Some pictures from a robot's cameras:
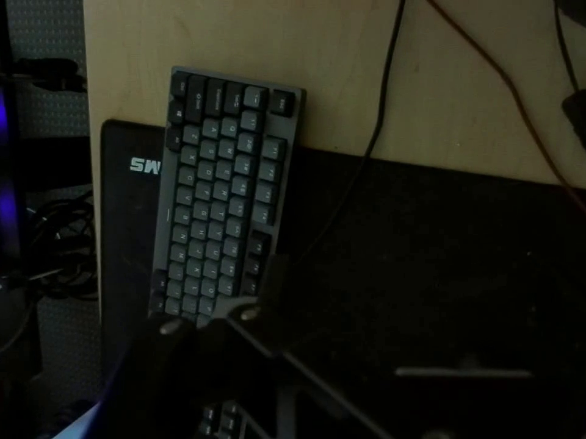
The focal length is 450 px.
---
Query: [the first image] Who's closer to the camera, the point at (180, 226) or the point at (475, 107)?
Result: The point at (475, 107)
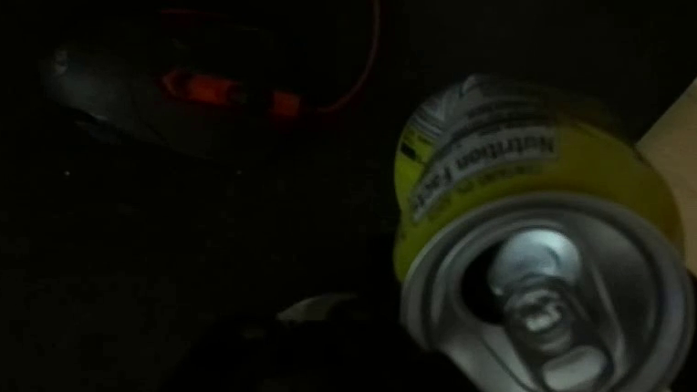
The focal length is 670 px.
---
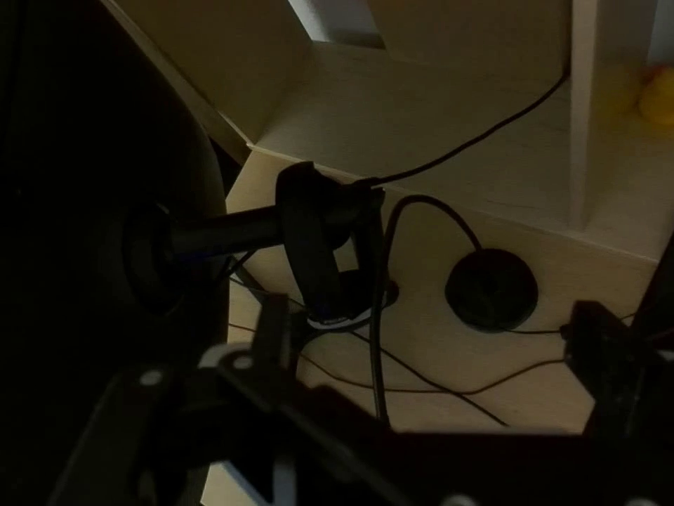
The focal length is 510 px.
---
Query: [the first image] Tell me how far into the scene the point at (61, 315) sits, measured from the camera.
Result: 168.8 cm
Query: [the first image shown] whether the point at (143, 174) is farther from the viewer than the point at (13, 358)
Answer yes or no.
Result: No
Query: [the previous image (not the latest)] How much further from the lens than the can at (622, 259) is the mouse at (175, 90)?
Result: 16.7 cm
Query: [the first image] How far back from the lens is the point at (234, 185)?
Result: 39.4 cm
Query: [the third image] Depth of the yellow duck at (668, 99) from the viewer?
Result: 69.6 cm
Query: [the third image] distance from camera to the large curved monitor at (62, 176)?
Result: 46.7 cm
